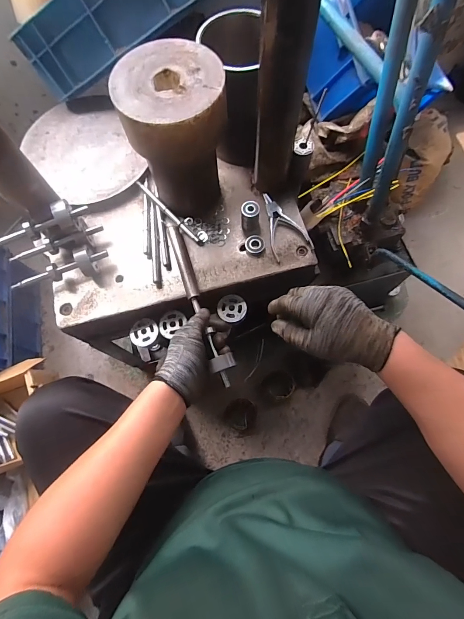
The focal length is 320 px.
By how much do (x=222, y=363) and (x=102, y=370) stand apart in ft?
1.946

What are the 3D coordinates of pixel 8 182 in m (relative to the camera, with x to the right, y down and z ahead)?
(-0.317, -0.180, 0.458)

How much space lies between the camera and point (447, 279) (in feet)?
3.410

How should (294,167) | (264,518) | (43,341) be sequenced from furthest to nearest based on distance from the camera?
(43,341) → (294,167) → (264,518)

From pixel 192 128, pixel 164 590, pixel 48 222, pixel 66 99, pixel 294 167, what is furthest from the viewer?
pixel 66 99

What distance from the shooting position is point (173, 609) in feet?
0.808

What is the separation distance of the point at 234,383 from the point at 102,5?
33.48 inches

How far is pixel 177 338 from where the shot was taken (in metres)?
0.472

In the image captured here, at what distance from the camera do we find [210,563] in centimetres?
30.1

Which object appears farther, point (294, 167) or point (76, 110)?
point (76, 110)

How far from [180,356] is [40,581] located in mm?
265

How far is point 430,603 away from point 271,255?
0.461m

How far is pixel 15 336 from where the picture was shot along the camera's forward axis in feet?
2.876

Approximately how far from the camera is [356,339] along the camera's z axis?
1.249 feet

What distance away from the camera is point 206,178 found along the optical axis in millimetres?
555

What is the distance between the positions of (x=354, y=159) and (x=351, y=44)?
21.4cm

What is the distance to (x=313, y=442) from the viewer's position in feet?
2.864

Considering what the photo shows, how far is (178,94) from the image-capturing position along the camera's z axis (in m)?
0.406

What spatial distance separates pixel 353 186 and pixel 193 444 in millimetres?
748

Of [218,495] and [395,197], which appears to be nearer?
[218,495]

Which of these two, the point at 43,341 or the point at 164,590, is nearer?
the point at 164,590

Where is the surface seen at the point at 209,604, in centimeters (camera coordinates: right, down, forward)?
(-1.8, 22.7, 24.9)

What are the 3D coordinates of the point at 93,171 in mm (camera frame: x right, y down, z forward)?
(-264, -264, 618)
